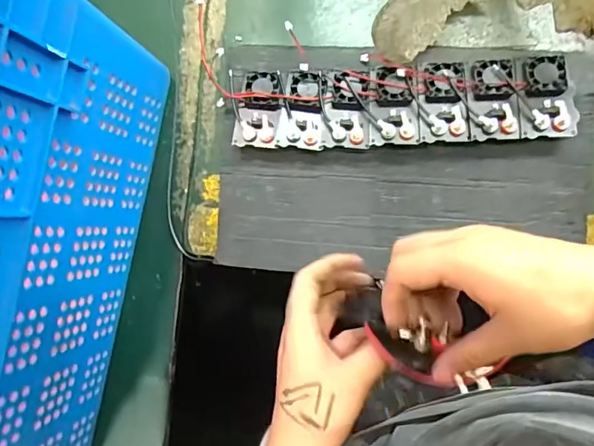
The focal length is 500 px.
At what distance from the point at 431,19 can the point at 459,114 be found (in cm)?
10.6

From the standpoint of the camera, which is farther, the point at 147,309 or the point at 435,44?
the point at 147,309

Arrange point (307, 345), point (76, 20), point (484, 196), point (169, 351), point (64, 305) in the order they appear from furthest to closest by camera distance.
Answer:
point (169, 351) > point (484, 196) > point (64, 305) > point (76, 20) > point (307, 345)

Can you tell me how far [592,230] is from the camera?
527mm

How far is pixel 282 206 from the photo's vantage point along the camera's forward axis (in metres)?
0.578

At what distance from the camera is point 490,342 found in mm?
288

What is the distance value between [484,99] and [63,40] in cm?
40.1

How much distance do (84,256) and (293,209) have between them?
0.748 ft

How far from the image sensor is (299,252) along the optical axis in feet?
1.883

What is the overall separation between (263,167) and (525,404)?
1.156ft

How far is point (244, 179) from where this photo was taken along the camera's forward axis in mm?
582

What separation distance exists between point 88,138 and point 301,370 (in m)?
0.289

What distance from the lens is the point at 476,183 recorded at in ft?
1.774

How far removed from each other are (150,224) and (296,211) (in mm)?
181

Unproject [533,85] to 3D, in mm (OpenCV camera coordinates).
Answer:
(247, -143, 519)

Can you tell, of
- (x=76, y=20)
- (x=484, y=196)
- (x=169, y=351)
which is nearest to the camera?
(x=76, y=20)

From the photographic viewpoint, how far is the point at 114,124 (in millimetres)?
495

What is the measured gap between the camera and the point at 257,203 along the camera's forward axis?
583 mm

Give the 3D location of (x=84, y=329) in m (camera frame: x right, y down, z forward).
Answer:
(-0.226, 0.113, 0.528)

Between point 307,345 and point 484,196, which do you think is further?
point 484,196

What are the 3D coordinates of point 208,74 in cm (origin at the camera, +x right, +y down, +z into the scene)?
(-10.6, -17.6, 59.3)

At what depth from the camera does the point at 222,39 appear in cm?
59.0

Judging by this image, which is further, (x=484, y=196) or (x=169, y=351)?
(x=169, y=351)
